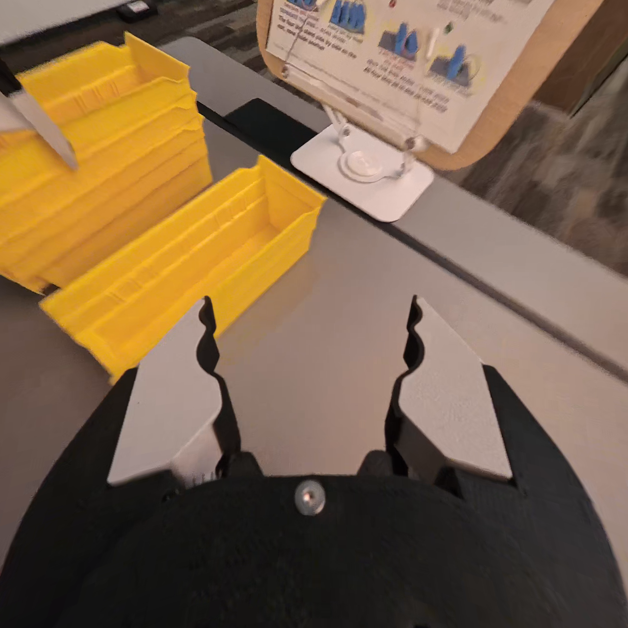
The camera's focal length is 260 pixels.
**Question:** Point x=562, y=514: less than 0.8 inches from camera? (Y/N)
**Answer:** N

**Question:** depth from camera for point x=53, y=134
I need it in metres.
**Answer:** around 0.237 metres

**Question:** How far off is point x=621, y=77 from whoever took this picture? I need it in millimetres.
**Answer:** around 2190 millimetres

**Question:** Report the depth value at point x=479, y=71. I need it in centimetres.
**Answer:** around 25.4 centimetres

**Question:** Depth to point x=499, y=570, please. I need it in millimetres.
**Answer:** around 41 millimetres

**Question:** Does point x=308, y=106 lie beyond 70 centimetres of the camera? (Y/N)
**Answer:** N

